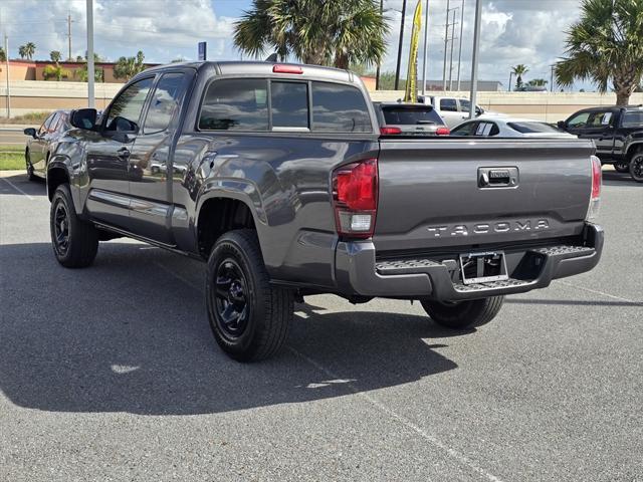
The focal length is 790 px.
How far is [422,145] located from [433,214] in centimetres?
40

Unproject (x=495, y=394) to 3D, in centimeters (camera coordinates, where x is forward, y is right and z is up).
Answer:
(468, 104, -91)

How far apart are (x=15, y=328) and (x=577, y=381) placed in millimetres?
3949

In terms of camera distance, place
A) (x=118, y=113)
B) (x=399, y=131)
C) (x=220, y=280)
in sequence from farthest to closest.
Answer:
(x=399, y=131) > (x=118, y=113) > (x=220, y=280)

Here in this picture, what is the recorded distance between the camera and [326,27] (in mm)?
24531

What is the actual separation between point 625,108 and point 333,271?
17641 millimetres

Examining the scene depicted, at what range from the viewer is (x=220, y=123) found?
5.93 meters

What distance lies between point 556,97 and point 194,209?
167 feet

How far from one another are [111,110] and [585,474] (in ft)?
17.7

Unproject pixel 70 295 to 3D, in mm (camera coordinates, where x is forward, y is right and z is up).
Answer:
(6863, -2184, -477)

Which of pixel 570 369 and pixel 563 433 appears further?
pixel 570 369

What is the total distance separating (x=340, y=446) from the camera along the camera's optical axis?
3.91 m

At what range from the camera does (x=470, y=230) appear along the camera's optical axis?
4559mm

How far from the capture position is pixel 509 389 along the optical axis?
4.77 meters

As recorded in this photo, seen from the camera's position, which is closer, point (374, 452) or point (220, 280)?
point (374, 452)

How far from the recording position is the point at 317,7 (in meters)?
24.3

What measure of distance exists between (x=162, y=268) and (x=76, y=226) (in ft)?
3.19

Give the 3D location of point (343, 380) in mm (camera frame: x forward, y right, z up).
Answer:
(4902, 134, -866)

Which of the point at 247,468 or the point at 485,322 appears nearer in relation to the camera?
the point at 247,468

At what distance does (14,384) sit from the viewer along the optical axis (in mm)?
4688

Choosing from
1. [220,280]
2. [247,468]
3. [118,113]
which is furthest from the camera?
[118,113]

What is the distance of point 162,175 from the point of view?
5.98 meters

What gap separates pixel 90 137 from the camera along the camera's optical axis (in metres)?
7.37
